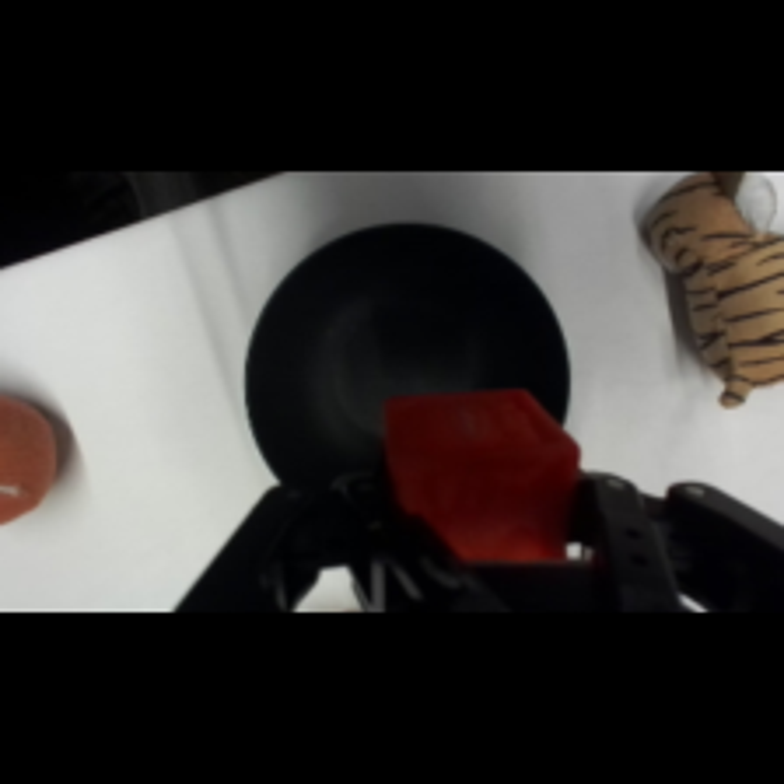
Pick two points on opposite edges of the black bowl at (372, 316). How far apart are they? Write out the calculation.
Physical size ≈ 17.0 cm
Edges: (248, 386), (545, 304)
Size in the image = √((545 − 248)² + (386 − 304)²) = 308 px
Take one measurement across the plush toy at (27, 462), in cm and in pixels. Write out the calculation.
Physical size ≈ 6.8 cm
Edges: (27, 512), (28, 407)
Size in the image = √((28 − 27)² + (512 − 407)²) = 105 px
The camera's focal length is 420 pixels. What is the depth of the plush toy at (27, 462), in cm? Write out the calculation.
Distance = focal length × physical size / size in the image = 420 × 6.8 / 105 = 27.2 cm
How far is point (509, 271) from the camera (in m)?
0.229
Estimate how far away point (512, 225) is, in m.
0.270
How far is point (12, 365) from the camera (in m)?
0.298
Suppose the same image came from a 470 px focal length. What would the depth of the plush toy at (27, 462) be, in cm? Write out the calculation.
Distance = focal length × physical size / size in the image = 470 × 6.8 / 105 = 30.4 cm
